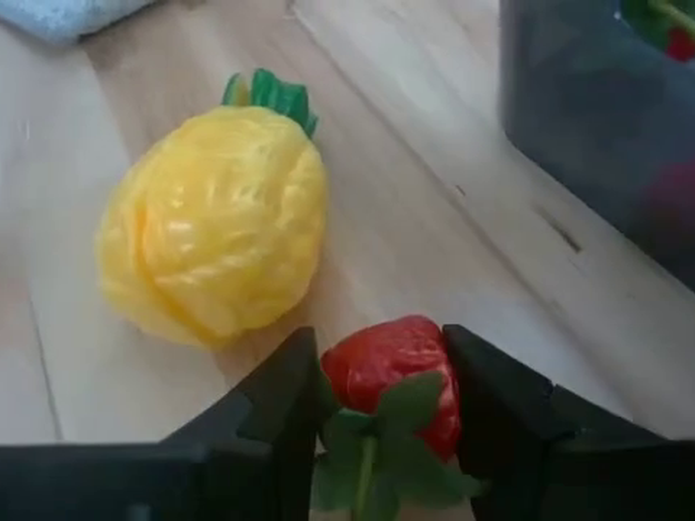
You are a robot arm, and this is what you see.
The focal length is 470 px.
**Question:** Let me know the depth of the red strawberry at (391,371). Use inches. A rough figure will do. Return JSON.
**Answer:** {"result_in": 3}

**Question:** dist the spot at pixel (613,322) to the red strawberry at (391,371)? Use inches. A rough figure will do. Return JSON.
**Answer:** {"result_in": 2}

**Question:** Say the depth of the spot at pixel (471,301). Use inches. A rough figure will do. Return JSON.
**Answer:** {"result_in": 5}

**Question:** Find the distance between the spot at pixel (303,258) and the spot at pixel (471,301). Use inches. A rough figure will do. Return JSON.
**Answer:** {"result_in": 2}

**Question:** depth of the spot at pixel (67,390)
Use inches. A rough figure will do. Return JSON.
**Answer:** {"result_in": 5}

